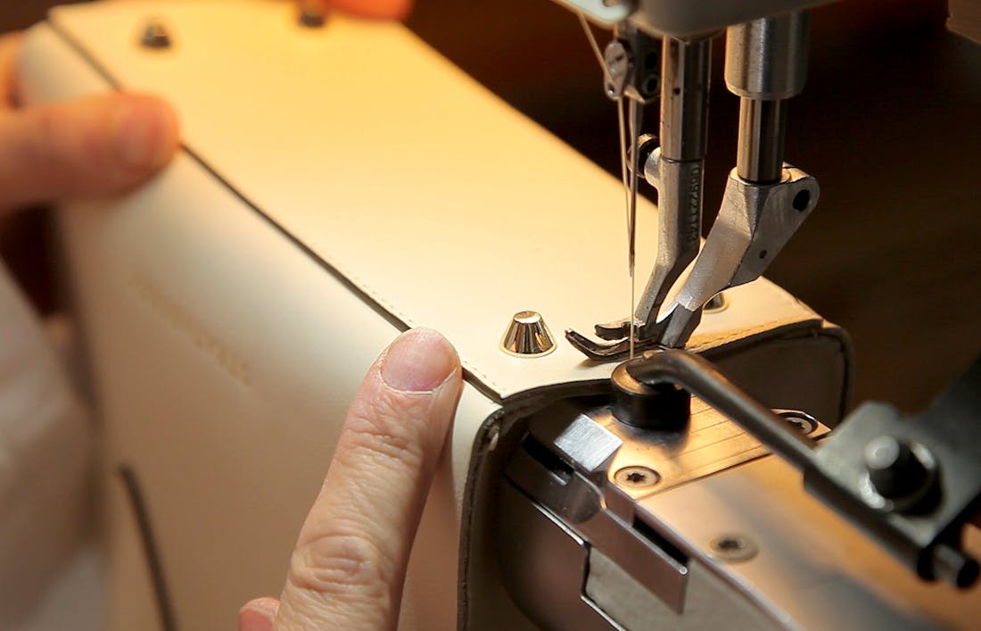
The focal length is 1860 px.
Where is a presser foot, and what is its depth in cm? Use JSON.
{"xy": [617, 339], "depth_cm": 32.0}
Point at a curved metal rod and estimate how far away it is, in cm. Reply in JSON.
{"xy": [724, 401], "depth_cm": 28.2}
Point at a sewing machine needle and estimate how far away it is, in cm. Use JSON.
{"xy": [633, 207], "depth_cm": 30.6}
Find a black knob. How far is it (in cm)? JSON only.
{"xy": [649, 402], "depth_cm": 30.1}
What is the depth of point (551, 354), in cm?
31.7
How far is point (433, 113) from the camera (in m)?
0.419
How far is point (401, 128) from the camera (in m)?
0.411
